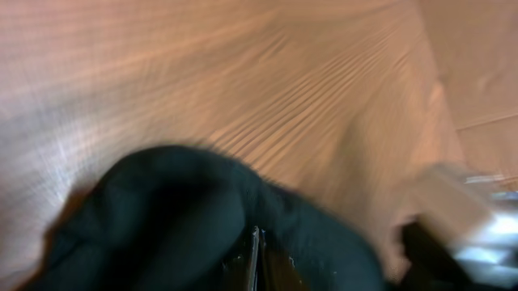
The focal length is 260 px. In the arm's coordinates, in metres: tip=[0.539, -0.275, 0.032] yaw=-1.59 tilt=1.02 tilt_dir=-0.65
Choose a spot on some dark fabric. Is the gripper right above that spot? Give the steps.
Dark fabric: pixel (155, 227)
Going straight down, the gripper lands at: (204, 236)
Gap right in the image ≈ -0.023 m
Gap up in the image ≈ 0.004 m
Image right, in the arm's axes = (cos(yaw), sin(yaw)) = (cos(-1.59), sin(-1.59)) = (-0.019, -1.000)
Image up, in the arm's axes = (-sin(yaw), cos(yaw)) = (1.000, -0.019)
Move = gap right × image right + gap up × image up = -0.023 × (-0.019, -1.000) + 0.004 × (1.000, -0.019) = (0.004, 0.023) m
Target = tip + move = (0.539, -0.275) + (0.004, 0.023) = (0.543, -0.252) m
Distance to move = √(0.004² + 0.023²) = 0.023 m
Lined up (within 0.02 m)? 0.023 ≥ 0.02, so no
